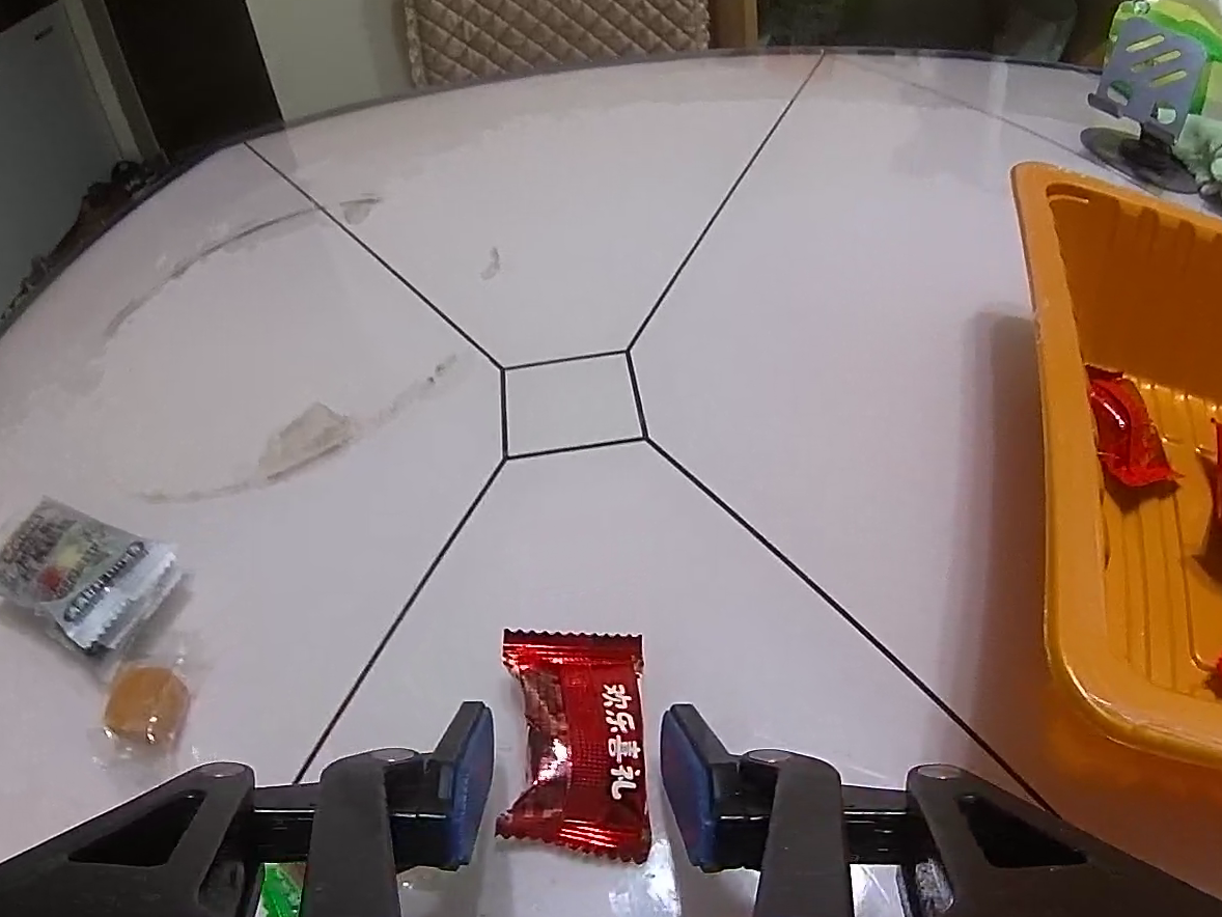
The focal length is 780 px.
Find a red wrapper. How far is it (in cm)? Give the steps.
Position in the image: (584, 799)
Endpoints: (573, 848), (580, 635)
Span in the image = sqrt((580 - 573)^2 + (848 - 635)^2) = 213 px
True span ≈ 4.7 cm
Distance = focal length * true span / span in the image = 780 * 4.7 / 213 = 17.2 cm
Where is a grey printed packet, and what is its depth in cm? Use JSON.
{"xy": [71, 570], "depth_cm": 20.8}
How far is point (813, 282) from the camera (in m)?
0.288
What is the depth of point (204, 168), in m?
0.474
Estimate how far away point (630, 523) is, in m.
0.223
